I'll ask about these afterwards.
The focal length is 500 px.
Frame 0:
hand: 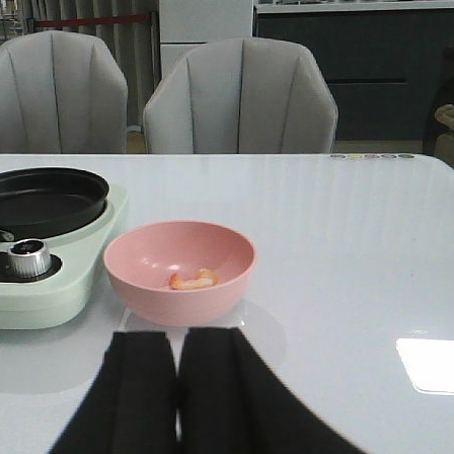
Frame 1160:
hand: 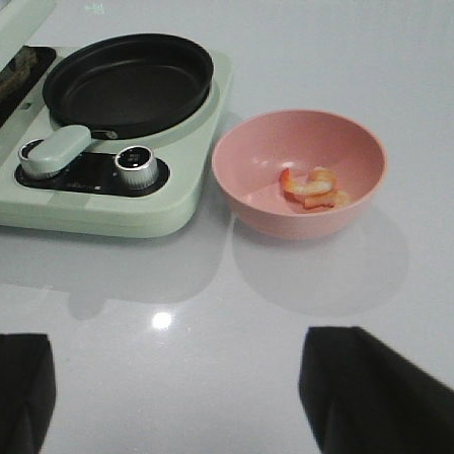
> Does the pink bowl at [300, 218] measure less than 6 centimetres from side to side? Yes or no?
no
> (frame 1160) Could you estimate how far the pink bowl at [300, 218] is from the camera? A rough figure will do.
35 centimetres
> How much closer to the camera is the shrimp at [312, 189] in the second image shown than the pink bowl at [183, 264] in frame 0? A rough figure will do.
7 centimetres
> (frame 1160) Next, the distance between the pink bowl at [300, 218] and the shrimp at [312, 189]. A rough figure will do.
7 centimetres
